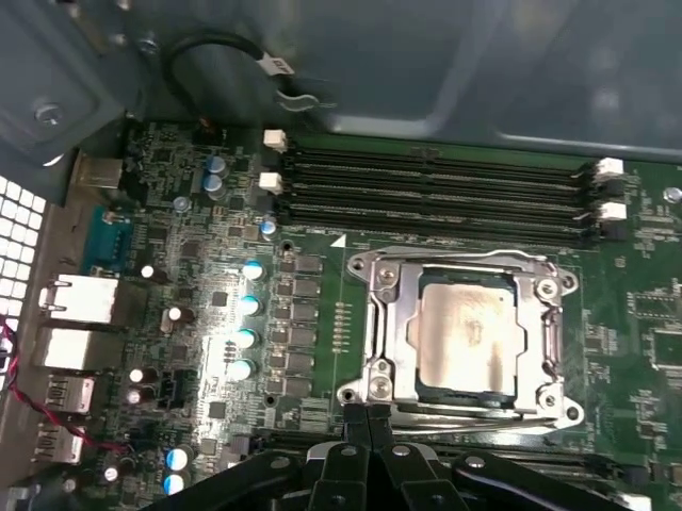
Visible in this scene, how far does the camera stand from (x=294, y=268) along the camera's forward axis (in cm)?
18.6

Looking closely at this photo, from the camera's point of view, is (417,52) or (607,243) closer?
(417,52)

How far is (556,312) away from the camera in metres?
0.179

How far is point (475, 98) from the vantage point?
170 millimetres

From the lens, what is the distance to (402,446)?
0.388 feet

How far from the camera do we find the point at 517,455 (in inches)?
6.66

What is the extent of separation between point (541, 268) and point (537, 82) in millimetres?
77

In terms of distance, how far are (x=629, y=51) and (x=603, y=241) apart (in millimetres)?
77

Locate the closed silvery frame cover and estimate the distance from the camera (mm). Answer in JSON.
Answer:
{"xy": [401, 332], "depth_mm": 176}

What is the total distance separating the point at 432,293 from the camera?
0.178 m

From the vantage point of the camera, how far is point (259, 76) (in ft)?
0.547

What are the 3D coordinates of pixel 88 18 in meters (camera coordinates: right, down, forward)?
(-0.073, -0.071, 0.122)

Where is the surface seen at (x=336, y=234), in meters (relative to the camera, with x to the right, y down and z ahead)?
(-0.001, -0.012, 0.191)

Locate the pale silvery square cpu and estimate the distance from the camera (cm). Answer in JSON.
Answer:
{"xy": [466, 339], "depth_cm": 17.4}

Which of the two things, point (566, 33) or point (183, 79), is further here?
point (183, 79)

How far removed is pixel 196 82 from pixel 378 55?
0.244 feet

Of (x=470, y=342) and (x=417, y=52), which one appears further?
(x=470, y=342)

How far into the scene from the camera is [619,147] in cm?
19.5

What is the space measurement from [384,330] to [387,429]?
5.2 centimetres
